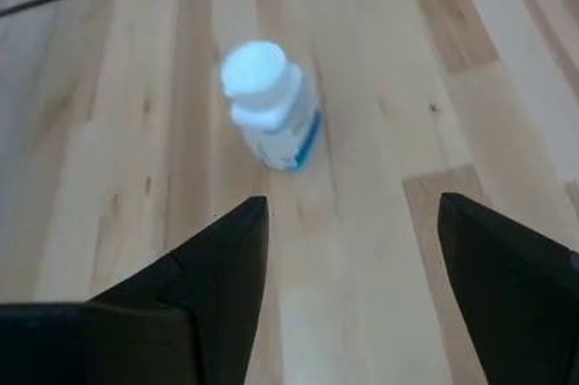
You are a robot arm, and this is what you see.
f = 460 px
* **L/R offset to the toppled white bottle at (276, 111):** left: 3.1 cm
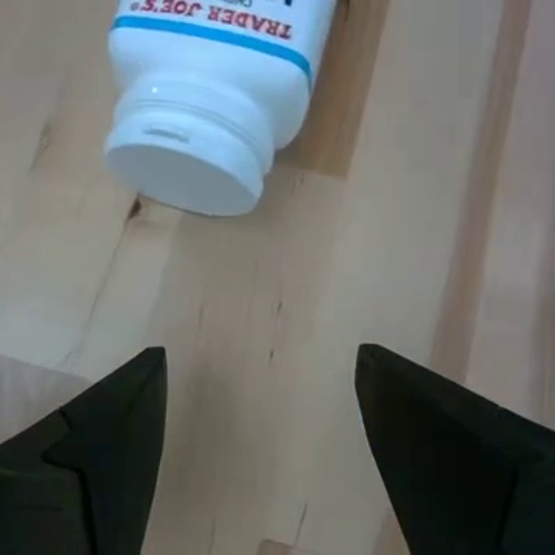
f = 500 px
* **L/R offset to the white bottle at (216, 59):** left: 1.0 cm
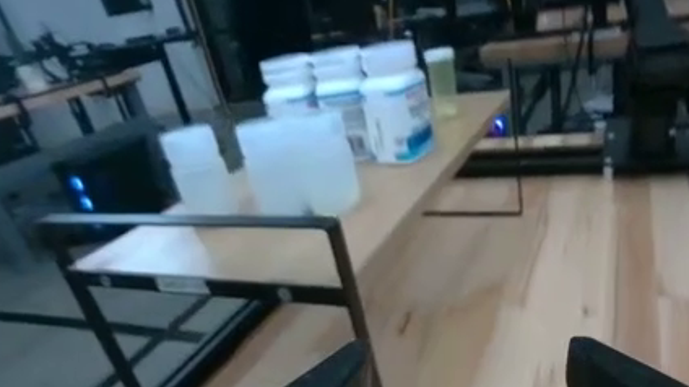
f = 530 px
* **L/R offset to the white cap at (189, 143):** left: 15.4 cm
